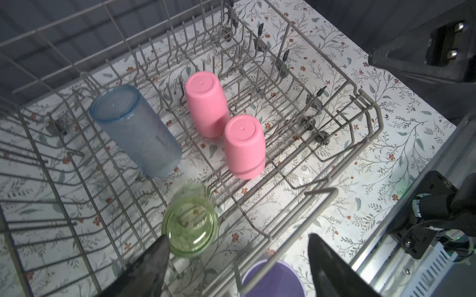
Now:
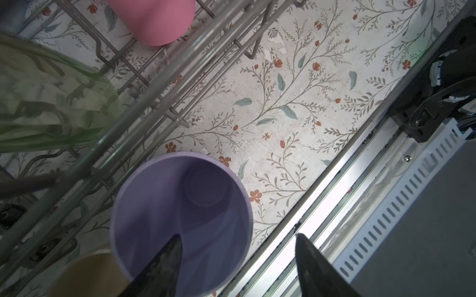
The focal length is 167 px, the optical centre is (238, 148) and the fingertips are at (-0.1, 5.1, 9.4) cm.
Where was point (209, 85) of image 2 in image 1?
[264, 197]
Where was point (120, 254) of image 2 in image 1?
out of view
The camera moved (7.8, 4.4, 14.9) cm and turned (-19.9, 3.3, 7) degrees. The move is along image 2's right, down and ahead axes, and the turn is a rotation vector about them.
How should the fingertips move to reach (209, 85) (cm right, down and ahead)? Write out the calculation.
Match in image 1: (264, 197)
Lens distortion: small, but non-square pixels can throw off triangulation
Depth: about 22.5 cm
Right of the camera: about -3.9 cm
Down from the camera: about -8.0 cm
Offset = (right, down, depth) - fingertips = (-3.9, -8.0, 22.5) - (-0.1, 5.1, 9.4) = (-3.8, -13.1, 13.1) cm
Would closing now pinch that exact spot? no
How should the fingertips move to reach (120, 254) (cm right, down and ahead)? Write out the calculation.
Match in image 1: out of view, so can't triangulate
Depth: about 9.6 cm
Right of the camera: about -6.8 cm
Down from the camera: about 5.7 cm
Offset = (right, down, depth) - fingertips = (-6.8, 5.7, 9.6) - (-0.1, 5.1, 9.4) = (-6.7, 0.6, 0.2) cm
Would closing now pinch that exact spot? no
